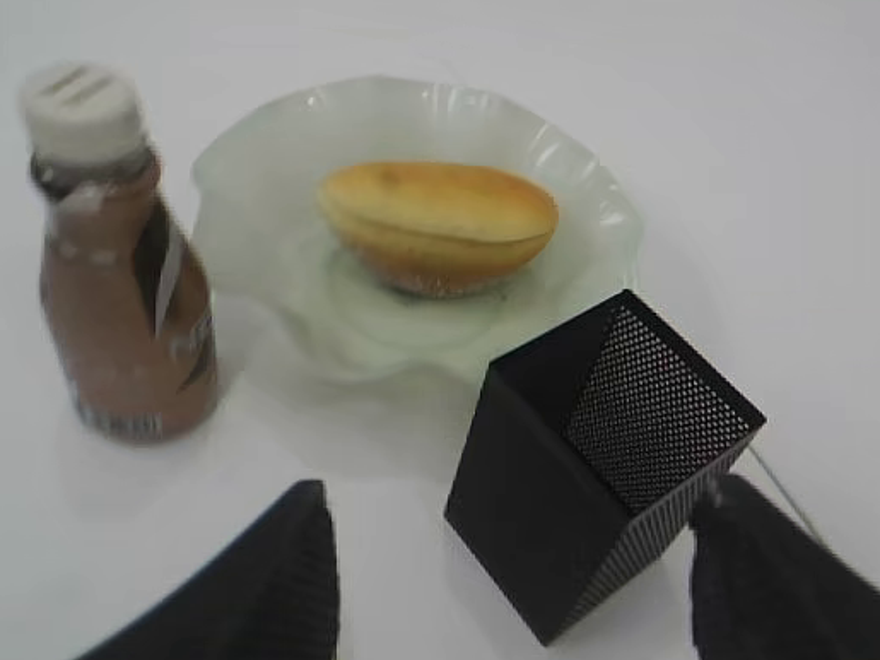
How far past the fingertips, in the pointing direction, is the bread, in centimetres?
28.6 centimeters forward.

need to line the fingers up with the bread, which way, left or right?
Left, no doubt.

